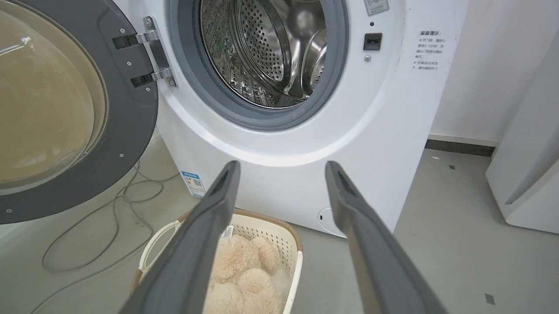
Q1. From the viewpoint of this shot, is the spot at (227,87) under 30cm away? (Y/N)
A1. N

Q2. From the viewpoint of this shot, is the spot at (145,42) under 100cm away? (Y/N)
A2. Y

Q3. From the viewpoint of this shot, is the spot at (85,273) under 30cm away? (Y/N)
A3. N

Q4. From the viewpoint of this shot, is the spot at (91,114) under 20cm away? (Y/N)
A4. N

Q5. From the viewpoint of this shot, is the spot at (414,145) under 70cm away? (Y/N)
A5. Y

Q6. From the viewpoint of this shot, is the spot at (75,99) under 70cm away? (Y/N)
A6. Y

